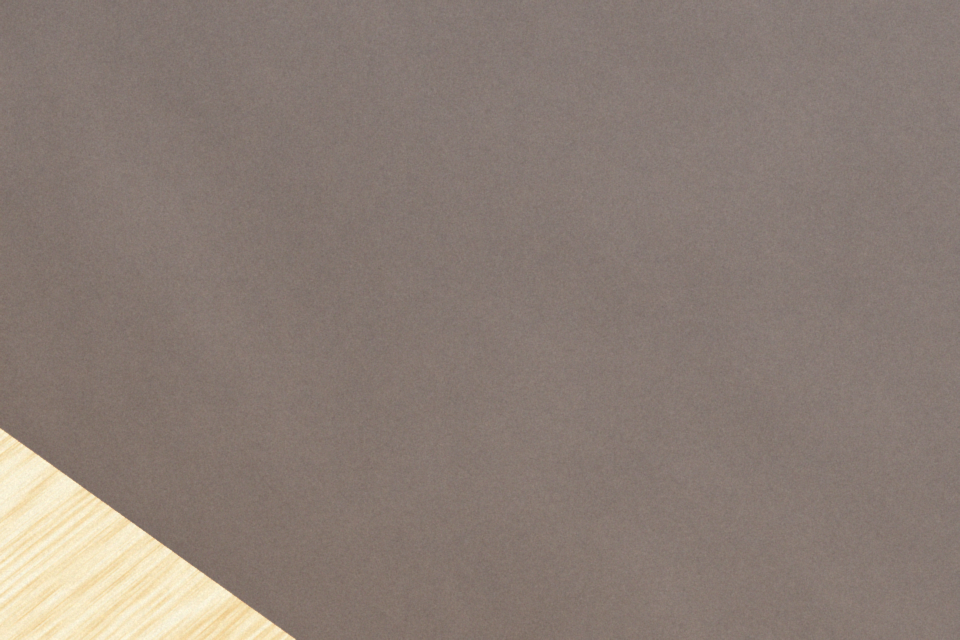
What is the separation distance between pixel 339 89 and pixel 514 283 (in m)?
0.037

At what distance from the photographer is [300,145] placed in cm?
29.3

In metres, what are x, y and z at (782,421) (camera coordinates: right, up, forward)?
(0.039, -0.013, 0.252)

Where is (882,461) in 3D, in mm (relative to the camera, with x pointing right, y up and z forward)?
(49, -17, 243)

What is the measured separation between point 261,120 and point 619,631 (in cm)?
9.5

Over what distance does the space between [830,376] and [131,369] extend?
16.6 cm

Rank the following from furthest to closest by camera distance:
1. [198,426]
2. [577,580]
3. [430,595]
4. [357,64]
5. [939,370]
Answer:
[198,426], [430,595], [577,580], [357,64], [939,370]

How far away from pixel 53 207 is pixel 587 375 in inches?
4.94

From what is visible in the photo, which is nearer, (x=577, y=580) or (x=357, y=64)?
(x=357, y=64)

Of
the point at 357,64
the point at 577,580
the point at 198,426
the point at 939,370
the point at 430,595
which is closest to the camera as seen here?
the point at 939,370

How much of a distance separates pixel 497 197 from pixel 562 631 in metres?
0.082

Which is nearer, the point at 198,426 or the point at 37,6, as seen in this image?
the point at 37,6

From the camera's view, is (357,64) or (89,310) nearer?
(357,64)

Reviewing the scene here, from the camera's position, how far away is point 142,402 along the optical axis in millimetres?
372

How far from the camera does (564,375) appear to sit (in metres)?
0.278

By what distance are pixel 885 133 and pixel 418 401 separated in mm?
111

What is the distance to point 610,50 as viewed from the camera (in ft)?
0.780

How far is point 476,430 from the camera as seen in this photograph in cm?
30.1

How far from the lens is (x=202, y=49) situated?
0.297 metres

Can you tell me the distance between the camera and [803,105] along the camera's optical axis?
222 mm

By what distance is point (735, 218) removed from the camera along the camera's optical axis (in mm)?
238

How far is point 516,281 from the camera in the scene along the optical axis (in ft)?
0.900

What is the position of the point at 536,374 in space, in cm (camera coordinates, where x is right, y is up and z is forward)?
(0.8, -0.8, 28.3)
